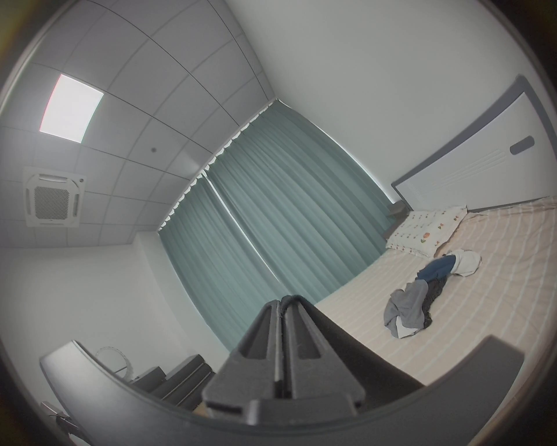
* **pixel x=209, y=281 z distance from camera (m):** 2.189
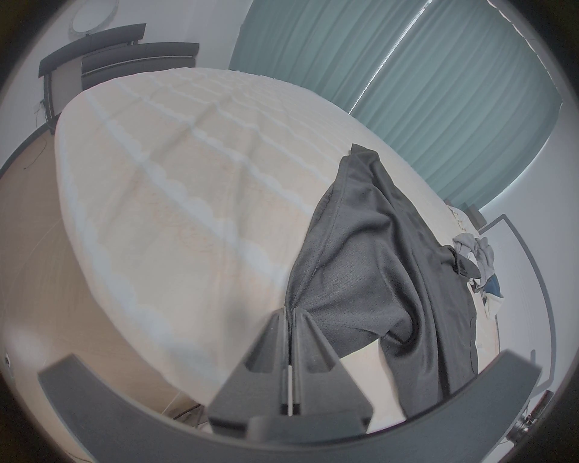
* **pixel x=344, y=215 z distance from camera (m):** 0.155
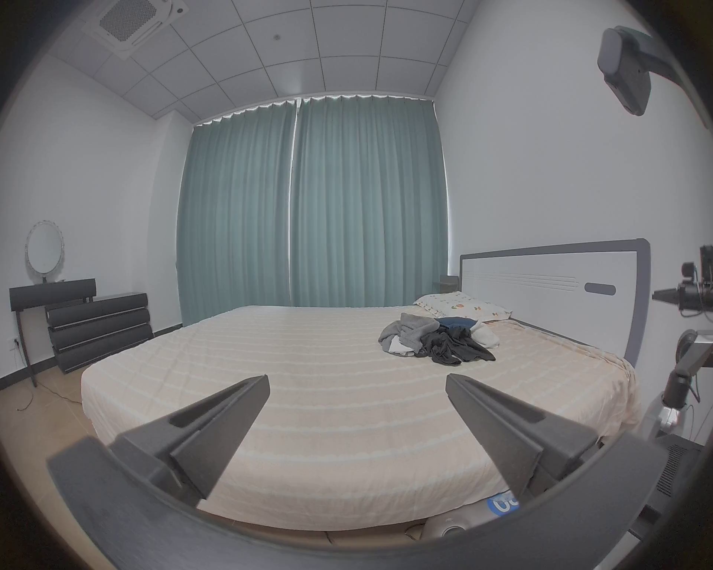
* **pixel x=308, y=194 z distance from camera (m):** 1.891
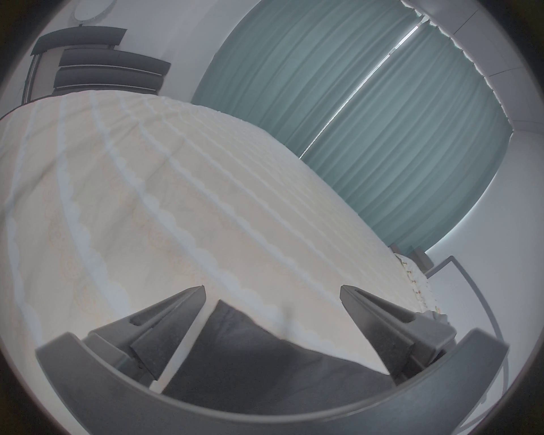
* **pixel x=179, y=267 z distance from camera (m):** 0.108
